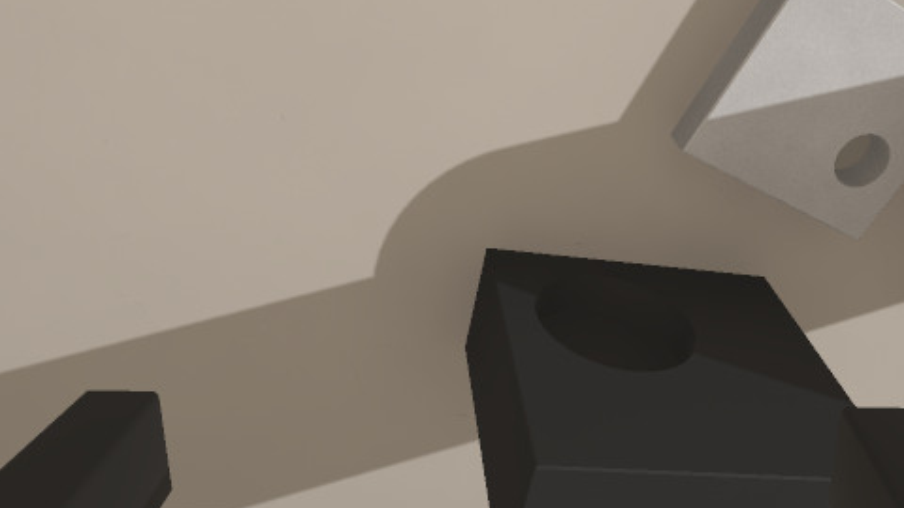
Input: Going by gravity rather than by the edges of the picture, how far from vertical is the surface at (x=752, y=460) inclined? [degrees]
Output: 0°
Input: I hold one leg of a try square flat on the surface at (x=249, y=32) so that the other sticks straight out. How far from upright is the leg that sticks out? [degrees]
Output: 0°
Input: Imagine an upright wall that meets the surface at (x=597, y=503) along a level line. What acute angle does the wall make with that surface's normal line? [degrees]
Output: 0°
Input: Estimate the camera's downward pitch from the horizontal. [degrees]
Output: 59°
